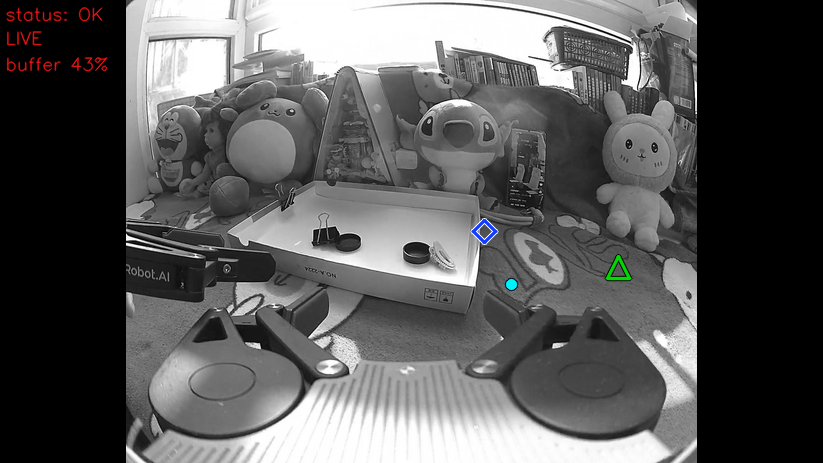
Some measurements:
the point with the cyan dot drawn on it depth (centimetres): 28
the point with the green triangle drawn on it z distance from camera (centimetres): 29
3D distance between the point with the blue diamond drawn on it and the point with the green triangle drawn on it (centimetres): 22
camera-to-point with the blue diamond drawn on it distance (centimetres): 38
